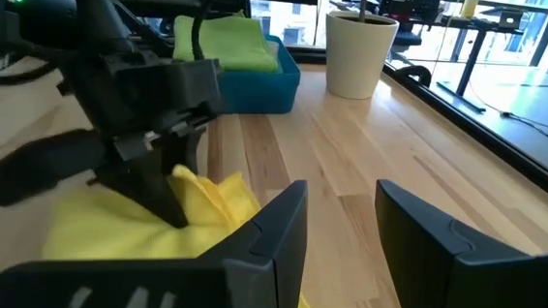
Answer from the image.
* **width of the white pot:** 11 cm
* **farther from viewpoint the yellow towel at (106, 229) vs the white pot:** The white pot
* **viewer distance to the green towel at (233, 42):** 50 cm
